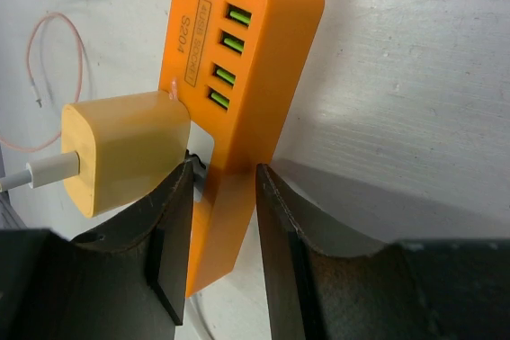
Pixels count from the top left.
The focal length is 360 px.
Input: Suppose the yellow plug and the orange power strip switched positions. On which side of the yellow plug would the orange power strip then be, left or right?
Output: left
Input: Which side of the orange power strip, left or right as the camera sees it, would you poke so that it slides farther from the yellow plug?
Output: left
